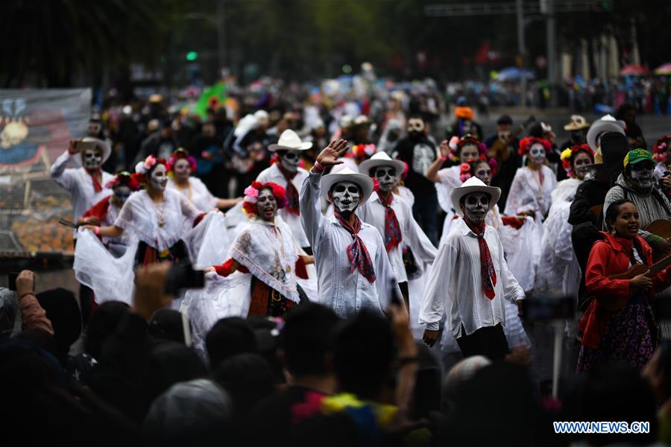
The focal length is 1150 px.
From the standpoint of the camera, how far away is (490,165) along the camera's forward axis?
1143 cm

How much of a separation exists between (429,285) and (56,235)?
925 centimetres

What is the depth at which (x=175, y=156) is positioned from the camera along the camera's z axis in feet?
42.2

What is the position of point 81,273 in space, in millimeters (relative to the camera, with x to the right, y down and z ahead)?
(-2414, 471, 10977)

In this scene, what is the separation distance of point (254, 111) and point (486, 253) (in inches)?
755

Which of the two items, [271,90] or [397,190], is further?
[271,90]

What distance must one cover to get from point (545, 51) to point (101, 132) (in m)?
51.2

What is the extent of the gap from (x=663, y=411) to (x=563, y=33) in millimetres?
48558

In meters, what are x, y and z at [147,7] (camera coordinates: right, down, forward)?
(-5.10, -5.89, 31.38)

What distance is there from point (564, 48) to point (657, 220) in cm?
5427

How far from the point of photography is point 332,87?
189ft

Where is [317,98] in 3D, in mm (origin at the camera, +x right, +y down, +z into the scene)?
(-779, -5329, 49250)

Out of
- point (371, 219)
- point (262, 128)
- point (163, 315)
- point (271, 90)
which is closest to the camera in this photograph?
point (163, 315)

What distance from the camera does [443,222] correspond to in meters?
14.8

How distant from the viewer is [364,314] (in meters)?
4.66

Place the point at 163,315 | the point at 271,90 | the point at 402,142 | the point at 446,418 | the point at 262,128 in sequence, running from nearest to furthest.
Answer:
1. the point at 446,418
2. the point at 163,315
3. the point at 402,142
4. the point at 262,128
5. the point at 271,90

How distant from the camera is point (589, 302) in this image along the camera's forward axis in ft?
26.7

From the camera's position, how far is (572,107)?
4097 cm

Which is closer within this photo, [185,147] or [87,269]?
[87,269]

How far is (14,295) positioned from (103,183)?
20.3ft

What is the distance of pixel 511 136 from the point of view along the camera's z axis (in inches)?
562

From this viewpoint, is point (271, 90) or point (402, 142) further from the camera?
point (271, 90)

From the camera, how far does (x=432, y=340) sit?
8.09 meters
